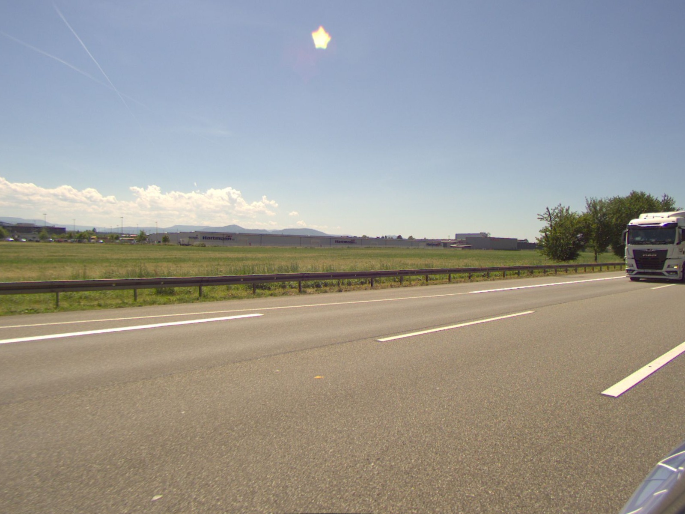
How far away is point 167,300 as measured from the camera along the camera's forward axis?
40.3 ft

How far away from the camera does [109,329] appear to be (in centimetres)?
829

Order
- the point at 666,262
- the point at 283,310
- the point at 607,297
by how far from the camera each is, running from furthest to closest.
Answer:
the point at 666,262 > the point at 607,297 > the point at 283,310

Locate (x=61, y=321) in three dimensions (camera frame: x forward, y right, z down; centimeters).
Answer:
(880, -591, 130)

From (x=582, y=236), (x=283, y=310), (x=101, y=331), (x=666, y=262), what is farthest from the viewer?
(x=582, y=236)

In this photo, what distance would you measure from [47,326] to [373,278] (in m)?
15.2

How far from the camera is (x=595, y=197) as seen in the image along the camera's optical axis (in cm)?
5448

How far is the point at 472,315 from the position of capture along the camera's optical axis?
32.6ft

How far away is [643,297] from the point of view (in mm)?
14088

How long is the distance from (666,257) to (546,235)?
2494 cm

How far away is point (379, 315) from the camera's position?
31.8ft

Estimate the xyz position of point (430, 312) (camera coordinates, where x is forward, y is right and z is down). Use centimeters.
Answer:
(1033, 213, 129)

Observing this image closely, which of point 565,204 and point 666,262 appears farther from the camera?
point 565,204

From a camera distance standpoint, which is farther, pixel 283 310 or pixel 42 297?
pixel 42 297

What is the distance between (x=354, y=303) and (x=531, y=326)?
4.79 m

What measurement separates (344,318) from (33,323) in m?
6.39

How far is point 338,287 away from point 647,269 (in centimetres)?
1870

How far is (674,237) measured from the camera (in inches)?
910

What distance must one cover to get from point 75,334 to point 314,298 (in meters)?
6.99

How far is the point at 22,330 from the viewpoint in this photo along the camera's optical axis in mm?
7771

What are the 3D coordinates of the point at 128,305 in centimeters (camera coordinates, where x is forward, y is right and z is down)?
(1150, -586, 127)

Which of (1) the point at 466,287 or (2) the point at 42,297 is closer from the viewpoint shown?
(2) the point at 42,297

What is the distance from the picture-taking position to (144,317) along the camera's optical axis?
9.34 meters
